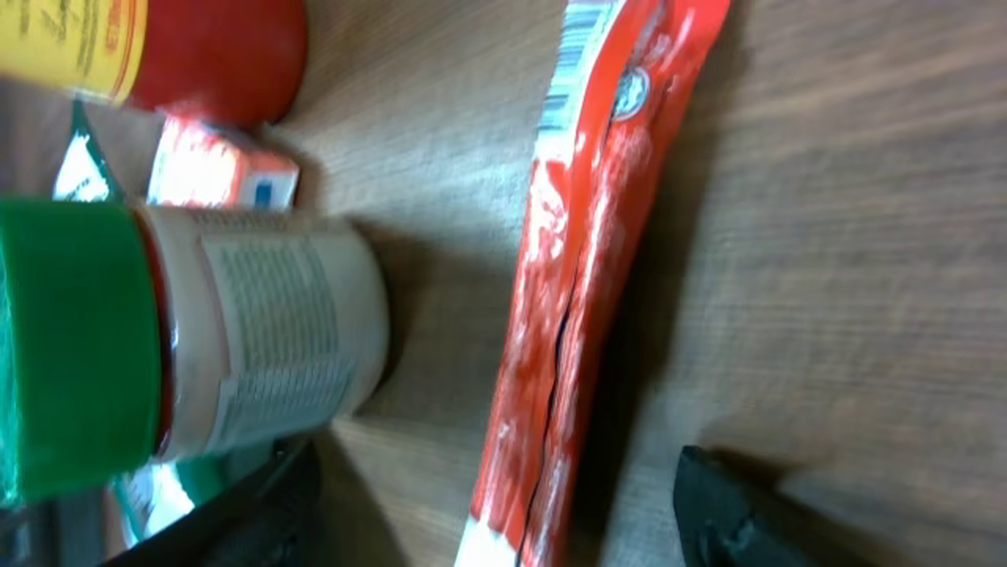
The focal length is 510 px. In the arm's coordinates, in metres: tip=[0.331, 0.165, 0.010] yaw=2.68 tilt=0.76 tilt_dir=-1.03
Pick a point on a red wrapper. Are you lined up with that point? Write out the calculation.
Red wrapper: pixel (634, 44)
Spot straight below the gripper: (531, 452)
Error right in the image ≈ 0.019 m
Error up in the image ≈ 0.078 m
Image right, in the arm's axes = (cos(yaw), sin(yaw)) = (cos(2.68), sin(2.68)) = (-0.895, 0.445)
Image up, in the arm's axes = (-sin(yaw), cos(yaw)) = (-0.445, -0.895)
Move = error right × image right + error up × image up = 0.019 × (-0.895, 0.445) + 0.078 × (-0.445, -0.895) = (-0.052, -0.061) m
Target = tip + move = (0.331, 0.165) + (-0.052, -0.061) = (0.279, 0.104) m
Length of the move = √((-0.052)² + (-0.061)²) = 0.080 m
Lined up (within 0.02 m)? 0.080 ≥ 0.02, so no
